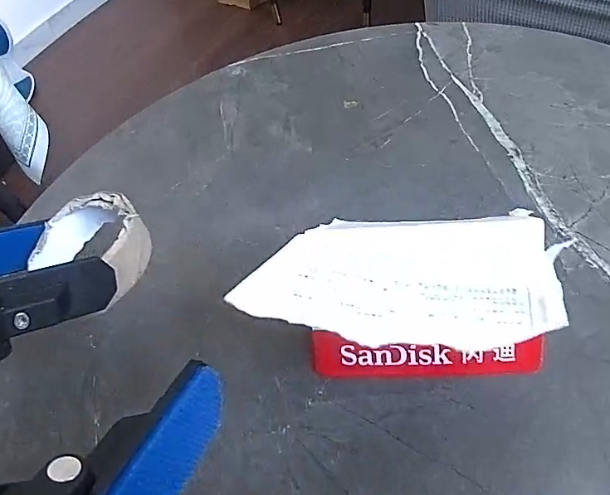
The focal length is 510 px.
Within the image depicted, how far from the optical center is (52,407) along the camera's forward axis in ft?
0.602

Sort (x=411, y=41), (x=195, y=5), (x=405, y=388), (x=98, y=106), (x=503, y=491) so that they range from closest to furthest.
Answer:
(x=503, y=491), (x=405, y=388), (x=411, y=41), (x=98, y=106), (x=195, y=5)

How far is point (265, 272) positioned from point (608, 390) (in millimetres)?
115

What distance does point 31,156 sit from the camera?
0.642 m

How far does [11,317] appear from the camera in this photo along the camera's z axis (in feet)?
0.432

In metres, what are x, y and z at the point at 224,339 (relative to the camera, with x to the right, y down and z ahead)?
(-0.031, 0.034, 0.187)

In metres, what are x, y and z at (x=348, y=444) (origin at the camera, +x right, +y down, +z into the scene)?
(0.011, 0.062, 0.153)

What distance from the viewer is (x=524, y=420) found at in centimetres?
14.3

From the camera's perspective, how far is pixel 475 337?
0.095 m

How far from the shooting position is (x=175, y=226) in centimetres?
22.8

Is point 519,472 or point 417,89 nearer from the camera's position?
point 519,472

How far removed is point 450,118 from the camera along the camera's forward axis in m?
0.233

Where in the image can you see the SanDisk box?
[427, 353]

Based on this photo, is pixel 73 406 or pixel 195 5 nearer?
pixel 73 406

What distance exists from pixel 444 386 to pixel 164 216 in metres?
0.146

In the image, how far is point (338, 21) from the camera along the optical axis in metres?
1.341

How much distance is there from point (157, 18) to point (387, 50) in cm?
163.8

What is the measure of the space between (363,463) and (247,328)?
66 mm
